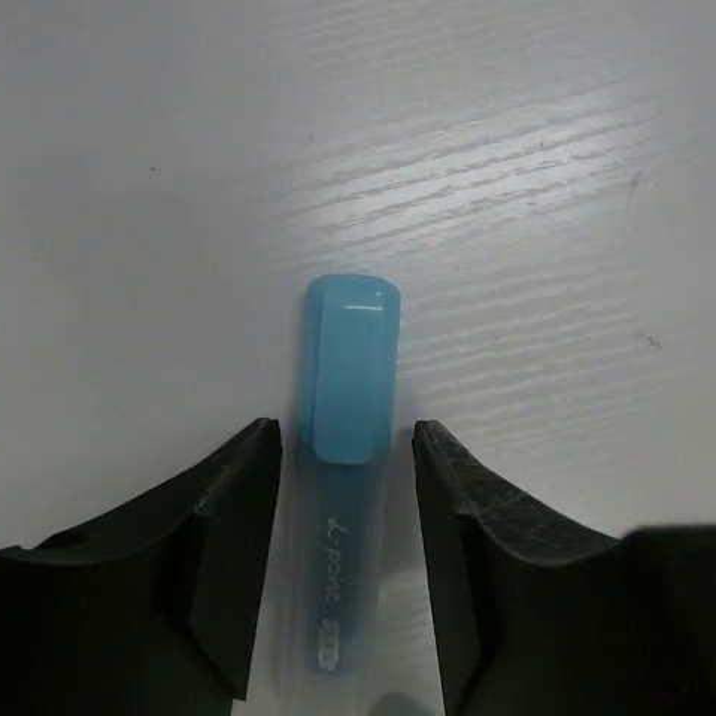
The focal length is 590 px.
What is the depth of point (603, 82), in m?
0.149
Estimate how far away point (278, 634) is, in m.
0.152
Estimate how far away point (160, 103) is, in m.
0.144
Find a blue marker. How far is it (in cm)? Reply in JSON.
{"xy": [352, 312], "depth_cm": 13.5}
